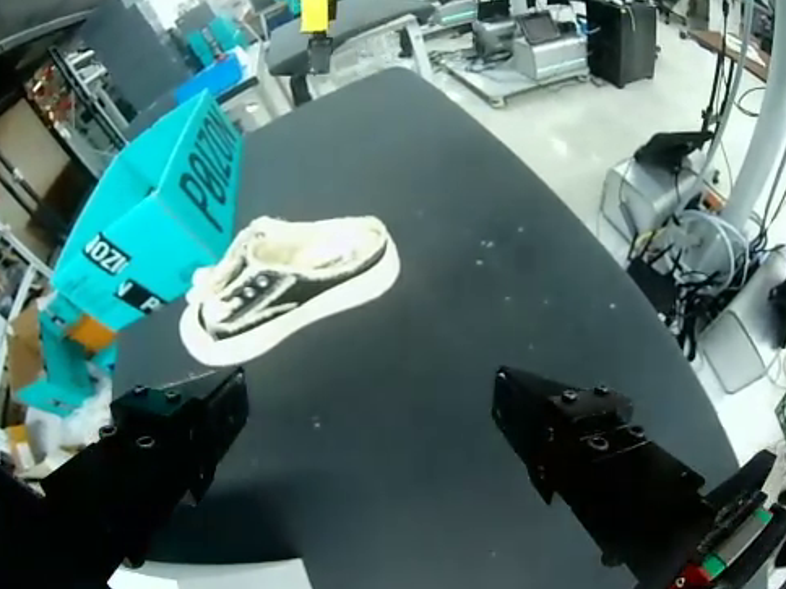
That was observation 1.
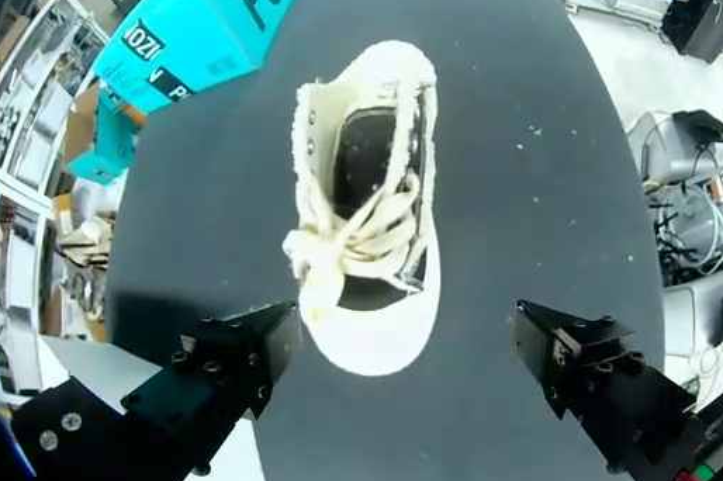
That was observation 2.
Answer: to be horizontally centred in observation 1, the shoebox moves right.
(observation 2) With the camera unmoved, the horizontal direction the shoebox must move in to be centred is right.
